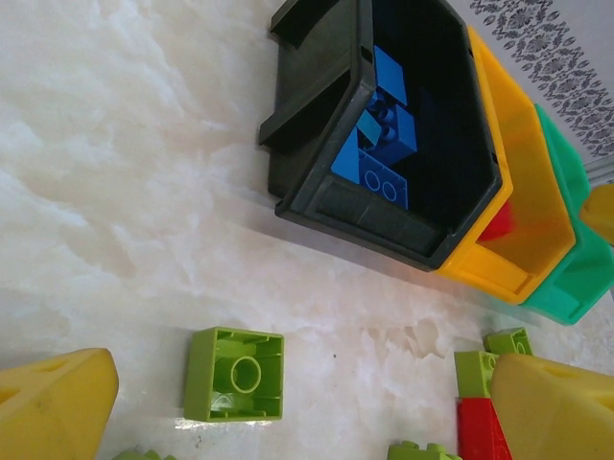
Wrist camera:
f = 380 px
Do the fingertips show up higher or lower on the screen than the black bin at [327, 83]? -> lower
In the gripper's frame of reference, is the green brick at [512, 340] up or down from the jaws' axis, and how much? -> down 132 millimetres
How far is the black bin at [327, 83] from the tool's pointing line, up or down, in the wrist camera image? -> up 58 millimetres
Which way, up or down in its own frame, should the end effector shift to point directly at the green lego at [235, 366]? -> down
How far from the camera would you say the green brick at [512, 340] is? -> 292 millimetres
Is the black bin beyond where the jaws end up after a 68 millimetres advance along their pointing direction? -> yes
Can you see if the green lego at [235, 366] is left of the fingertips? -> yes
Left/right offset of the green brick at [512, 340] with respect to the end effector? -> right 164 millimetres
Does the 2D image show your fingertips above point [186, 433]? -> yes
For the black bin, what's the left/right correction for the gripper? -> right 10 millimetres
